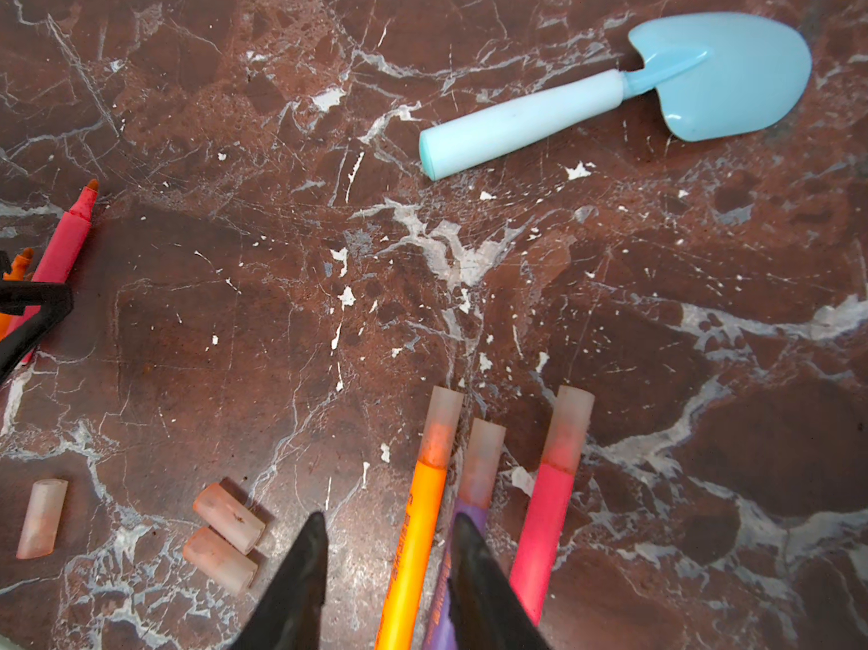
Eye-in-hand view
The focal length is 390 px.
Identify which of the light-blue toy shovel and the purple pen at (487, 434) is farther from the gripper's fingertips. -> The light-blue toy shovel.
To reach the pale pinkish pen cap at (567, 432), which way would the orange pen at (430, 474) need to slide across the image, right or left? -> Right.
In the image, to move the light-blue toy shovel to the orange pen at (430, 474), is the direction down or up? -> Down.
